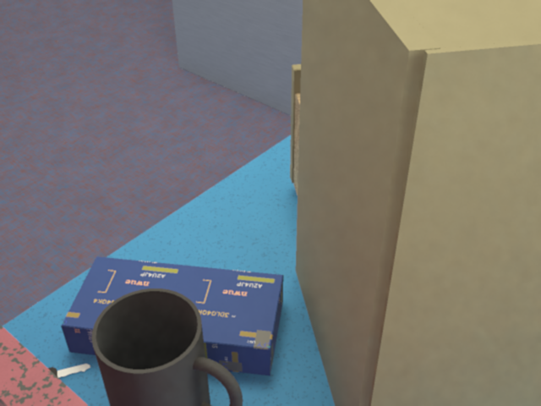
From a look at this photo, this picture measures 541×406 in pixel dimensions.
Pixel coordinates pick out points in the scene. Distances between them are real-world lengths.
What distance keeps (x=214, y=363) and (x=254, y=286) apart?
0.14 meters

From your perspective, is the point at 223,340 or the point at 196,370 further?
the point at 223,340

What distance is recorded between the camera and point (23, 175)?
183.4 cm

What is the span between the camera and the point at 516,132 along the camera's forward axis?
315mm

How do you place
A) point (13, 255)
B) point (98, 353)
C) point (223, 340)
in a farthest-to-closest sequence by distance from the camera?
point (13, 255) → point (223, 340) → point (98, 353)

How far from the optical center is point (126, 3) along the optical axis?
2826 millimetres

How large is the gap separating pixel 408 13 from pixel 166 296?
294 mm

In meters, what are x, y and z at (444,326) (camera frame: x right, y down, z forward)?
(0.110, 0.078, 0.403)

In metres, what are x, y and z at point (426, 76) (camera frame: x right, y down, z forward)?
(0.070, -0.057, 0.285)

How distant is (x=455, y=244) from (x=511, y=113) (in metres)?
0.08

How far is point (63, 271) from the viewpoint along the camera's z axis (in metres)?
1.53

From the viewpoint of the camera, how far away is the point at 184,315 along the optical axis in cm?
50.6

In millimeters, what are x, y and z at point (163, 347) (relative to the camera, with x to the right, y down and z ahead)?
(-91, 123, 543)

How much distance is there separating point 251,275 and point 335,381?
0.13m

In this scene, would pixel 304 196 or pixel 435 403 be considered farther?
pixel 304 196

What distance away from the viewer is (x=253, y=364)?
0.55 m

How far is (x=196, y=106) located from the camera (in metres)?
2.13

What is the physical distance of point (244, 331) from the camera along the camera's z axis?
21.60 inches

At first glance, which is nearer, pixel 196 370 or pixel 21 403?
pixel 21 403

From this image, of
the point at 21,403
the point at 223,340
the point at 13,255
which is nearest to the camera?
the point at 21,403

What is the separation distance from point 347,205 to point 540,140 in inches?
5.26

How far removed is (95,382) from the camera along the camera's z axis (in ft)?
1.82

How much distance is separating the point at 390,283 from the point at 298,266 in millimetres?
270
